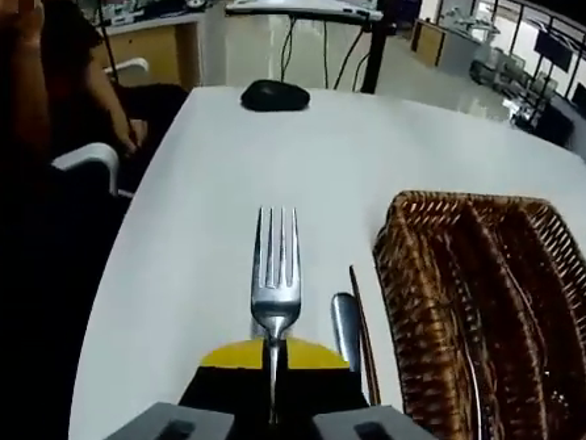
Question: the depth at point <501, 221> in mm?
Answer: 244

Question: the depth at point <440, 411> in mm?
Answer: 108

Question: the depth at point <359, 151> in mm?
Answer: 328

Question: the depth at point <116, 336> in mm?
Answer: 156

